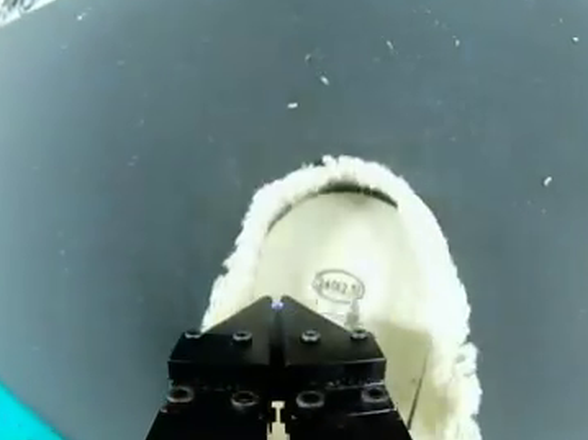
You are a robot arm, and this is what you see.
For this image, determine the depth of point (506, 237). Somewhere near 12.7 cm.
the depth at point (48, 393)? I'd say 19.7 cm.
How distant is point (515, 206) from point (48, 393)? I get 32.6 cm.
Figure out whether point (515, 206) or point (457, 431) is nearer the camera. Closer: point (457, 431)
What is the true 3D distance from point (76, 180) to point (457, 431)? I'd say 22.2 cm.
